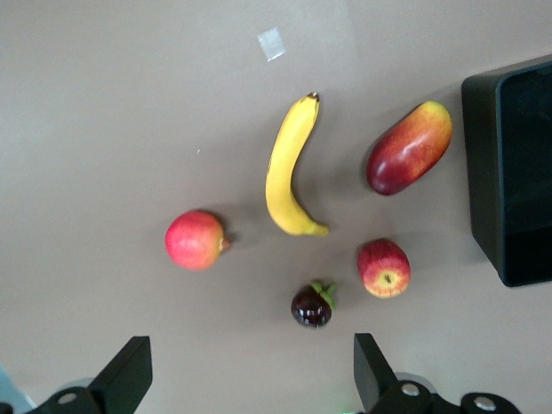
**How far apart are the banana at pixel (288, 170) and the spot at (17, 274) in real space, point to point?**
483 millimetres or so.

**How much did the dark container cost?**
The photo can't tell me that.

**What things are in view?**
Banana, mango, apple, pomegranate, dark purple fruit with a green top, dark container, small pale square, gripper fingers

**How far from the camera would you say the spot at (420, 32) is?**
Looks like 386 millimetres.

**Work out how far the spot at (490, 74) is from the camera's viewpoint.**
Looks like 358 millimetres.

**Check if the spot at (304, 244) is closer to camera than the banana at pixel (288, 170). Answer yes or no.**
No

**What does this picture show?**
Several pieces of fruit, or models of them, are spread out on a pale surface beside a dark container, with black gripper fingers at the bottom edge.

